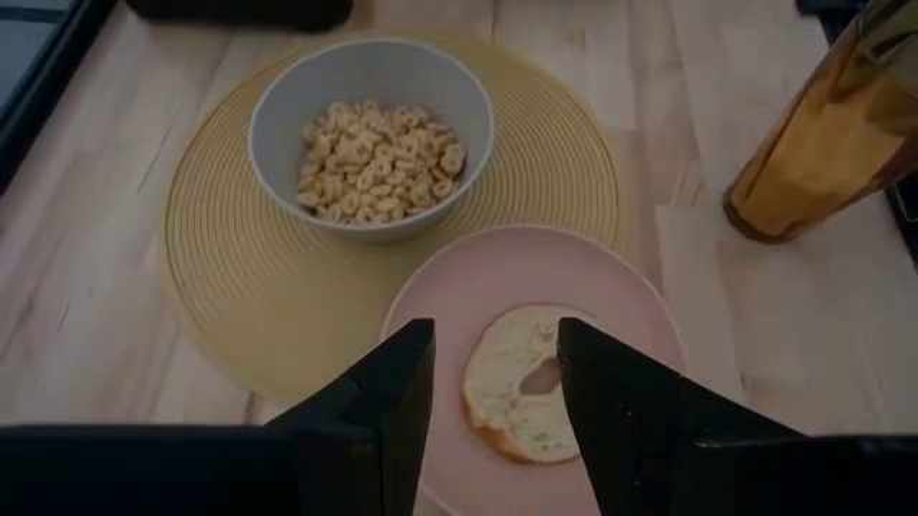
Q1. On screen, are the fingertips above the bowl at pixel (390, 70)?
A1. No

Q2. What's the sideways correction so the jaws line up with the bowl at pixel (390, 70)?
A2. 6.8 centimetres left

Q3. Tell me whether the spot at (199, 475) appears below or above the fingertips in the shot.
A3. Below

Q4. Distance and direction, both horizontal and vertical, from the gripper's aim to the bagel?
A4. 2.0 centimetres right; 12.1 centimetres down

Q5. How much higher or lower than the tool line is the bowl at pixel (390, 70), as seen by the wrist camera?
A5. 7.2 centimetres up

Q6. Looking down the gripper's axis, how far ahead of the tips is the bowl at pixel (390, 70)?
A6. Approx. 29.9 centimetres

